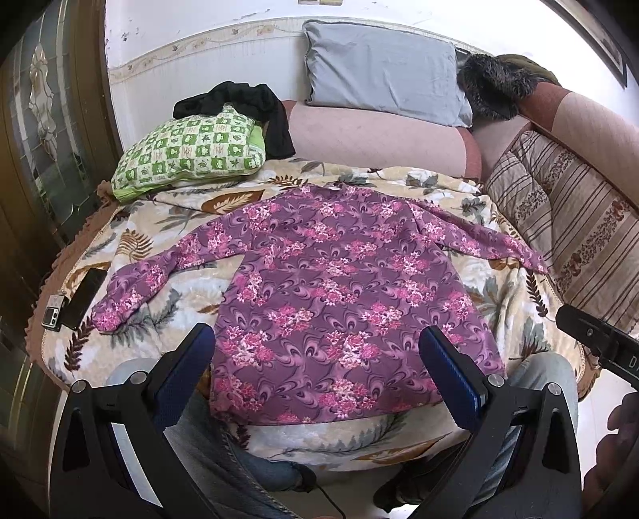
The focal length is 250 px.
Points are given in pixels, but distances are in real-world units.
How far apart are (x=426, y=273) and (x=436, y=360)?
37.8cm

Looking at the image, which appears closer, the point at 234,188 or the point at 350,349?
the point at 350,349

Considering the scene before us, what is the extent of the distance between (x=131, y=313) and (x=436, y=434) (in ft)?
1.686

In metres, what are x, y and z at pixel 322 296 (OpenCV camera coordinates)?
(0.009, 0.054, 0.384)

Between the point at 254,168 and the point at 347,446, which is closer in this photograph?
the point at 347,446

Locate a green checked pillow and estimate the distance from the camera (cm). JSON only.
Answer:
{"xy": [188, 152], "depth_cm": 56.8}

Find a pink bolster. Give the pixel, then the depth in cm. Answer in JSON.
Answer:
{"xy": [376, 136], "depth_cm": 70.4}

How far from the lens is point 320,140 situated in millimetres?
708

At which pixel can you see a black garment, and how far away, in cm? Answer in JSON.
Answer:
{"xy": [248, 104], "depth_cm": 66.3}

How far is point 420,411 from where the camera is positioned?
271mm

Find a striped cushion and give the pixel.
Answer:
(567,224)

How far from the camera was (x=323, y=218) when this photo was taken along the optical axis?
530mm

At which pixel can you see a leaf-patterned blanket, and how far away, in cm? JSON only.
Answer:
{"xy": [168, 224], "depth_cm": 54.0}

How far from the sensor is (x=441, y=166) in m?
0.712

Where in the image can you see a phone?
[82, 298]

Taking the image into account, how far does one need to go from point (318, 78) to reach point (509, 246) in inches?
30.89

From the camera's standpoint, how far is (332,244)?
0.499m

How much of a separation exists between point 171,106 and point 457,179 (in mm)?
1248

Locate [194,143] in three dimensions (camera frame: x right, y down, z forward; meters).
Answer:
(-0.340, -0.332, 0.570)

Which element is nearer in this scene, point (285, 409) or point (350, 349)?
point (285, 409)

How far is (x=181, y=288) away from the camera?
381 millimetres

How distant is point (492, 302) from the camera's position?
384mm

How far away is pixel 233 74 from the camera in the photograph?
0.754 m
